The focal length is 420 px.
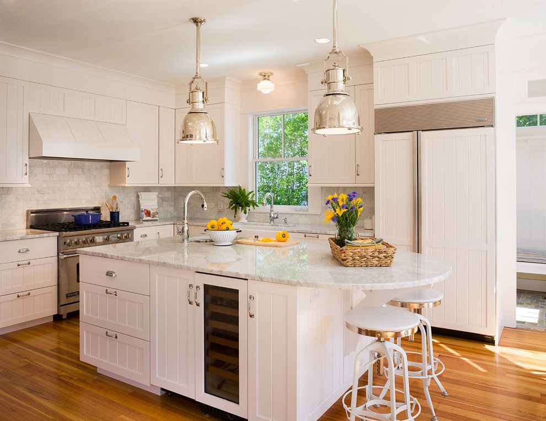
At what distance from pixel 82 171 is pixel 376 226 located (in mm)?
3624

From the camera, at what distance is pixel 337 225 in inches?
110

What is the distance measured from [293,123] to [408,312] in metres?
3.67

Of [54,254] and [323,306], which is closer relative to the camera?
[323,306]

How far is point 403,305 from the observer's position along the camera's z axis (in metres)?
2.71

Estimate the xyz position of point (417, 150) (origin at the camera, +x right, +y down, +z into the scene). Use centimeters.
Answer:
(137, -57, 402)

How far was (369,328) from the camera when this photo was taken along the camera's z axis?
2141mm

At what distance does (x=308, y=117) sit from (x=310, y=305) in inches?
137

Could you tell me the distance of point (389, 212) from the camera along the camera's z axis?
4.19 m

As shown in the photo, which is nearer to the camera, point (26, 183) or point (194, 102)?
point (194, 102)

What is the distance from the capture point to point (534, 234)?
17.9 feet

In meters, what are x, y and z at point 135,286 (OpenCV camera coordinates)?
(-0.93, 0.52, 2.88)

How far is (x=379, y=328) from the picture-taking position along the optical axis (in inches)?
83.6

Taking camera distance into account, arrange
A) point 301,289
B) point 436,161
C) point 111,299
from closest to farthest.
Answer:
point 301,289, point 111,299, point 436,161

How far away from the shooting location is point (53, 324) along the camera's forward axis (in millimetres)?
4352

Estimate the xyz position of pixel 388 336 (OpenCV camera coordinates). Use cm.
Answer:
(58, 63, 212)

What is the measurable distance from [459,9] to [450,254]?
208 cm

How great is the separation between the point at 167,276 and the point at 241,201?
2861mm

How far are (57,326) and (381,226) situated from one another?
342 cm

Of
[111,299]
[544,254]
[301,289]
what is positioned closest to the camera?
[301,289]

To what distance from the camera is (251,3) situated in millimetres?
3289

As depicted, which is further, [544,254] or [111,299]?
[544,254]

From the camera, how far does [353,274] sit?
228 centimetres
